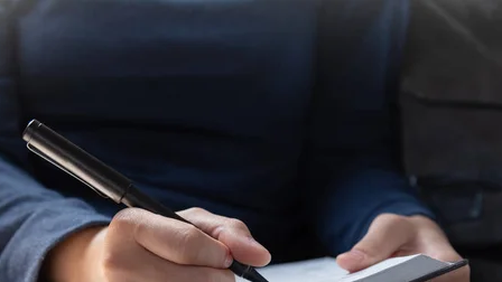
* **the pen clip maximum length:** 0.045 m.
* **dist the black pen near 108,180 to the pen clip near 66,170:** 0.020 m.
